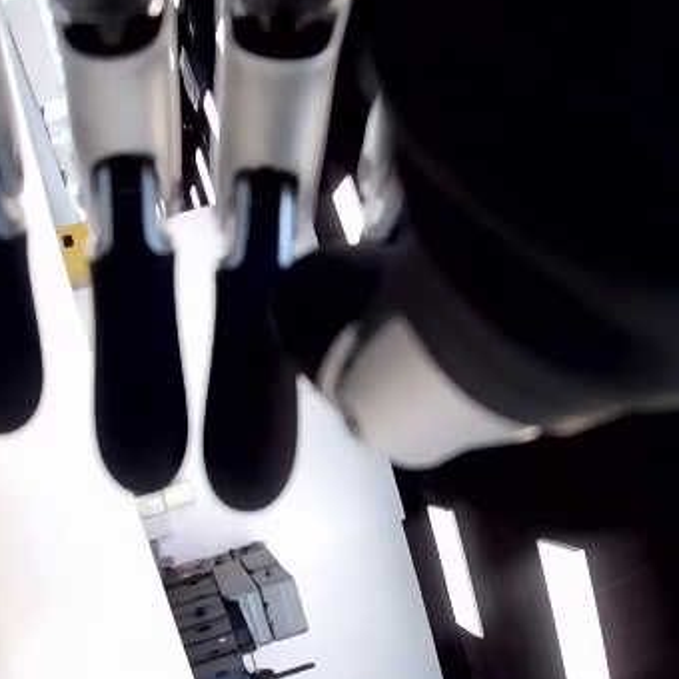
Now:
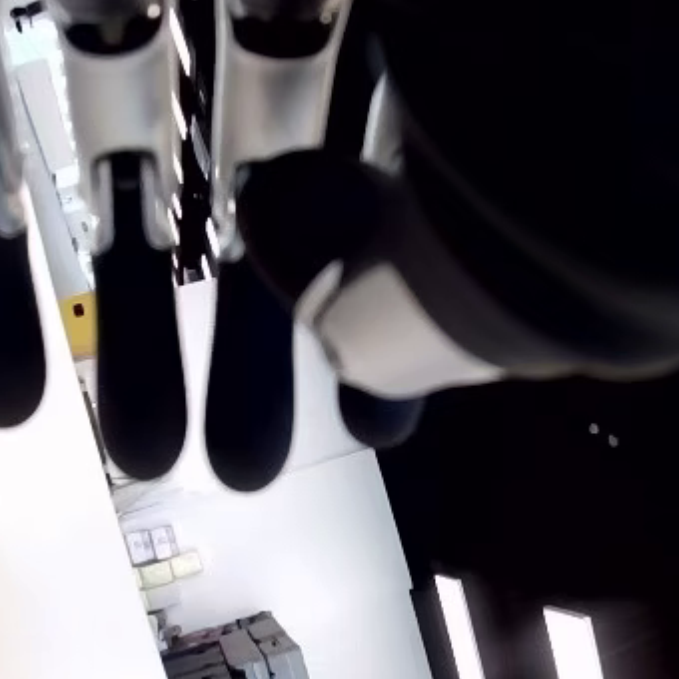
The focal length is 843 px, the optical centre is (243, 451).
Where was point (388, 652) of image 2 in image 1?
[381, 583]
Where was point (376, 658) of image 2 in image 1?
[369, 588]
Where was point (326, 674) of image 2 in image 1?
[319, 604]
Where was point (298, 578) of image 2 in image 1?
[291, 508]
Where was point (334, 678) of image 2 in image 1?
[327, 609]
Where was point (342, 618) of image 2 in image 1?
[335, 548]
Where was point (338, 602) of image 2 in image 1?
[331, 532]
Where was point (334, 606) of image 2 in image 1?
[327, 536]
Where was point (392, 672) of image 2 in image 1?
[385, 603]
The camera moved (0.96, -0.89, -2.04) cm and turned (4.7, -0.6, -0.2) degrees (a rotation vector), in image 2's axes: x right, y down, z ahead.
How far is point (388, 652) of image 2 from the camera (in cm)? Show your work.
Match in image 1: (381, 583)
Lens distortion: too large to triangulate
Depth ≈ 433.1 cm
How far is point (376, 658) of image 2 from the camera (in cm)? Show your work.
Match in image 1: (369, 588)
Lens distortion: too large to triangulate
Depth ≈ 432.8 cm
